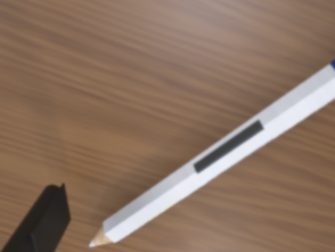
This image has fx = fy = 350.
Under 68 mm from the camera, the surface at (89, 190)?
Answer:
Nope.
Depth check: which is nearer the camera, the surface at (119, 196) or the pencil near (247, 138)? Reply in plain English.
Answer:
When the surface at (119, 196) and the pencil near (247, 138) are compared by distance to the camera, the closer is the pencil near (247, 138).
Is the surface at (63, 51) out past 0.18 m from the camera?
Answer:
Nope.
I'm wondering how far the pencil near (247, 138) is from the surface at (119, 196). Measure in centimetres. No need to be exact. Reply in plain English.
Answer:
The 3D distance between the surface at (119, 196) and the pencil near (247, 138) comes to 5 cm.
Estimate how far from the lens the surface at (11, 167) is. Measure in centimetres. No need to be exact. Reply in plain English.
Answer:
The range from the camera to the surface at (11, 167) is 12 cm.
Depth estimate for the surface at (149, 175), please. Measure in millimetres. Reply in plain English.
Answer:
From the lens, the surface at (149, 175) is about 118 mm away.
